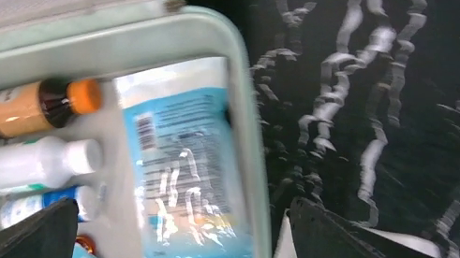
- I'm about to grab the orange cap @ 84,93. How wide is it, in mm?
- about 28 mm
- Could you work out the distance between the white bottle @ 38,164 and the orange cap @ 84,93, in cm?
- about 7.1 cm
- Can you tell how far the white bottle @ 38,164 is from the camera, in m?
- about 0.303 m
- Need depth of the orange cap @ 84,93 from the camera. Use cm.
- about 30.4 cm
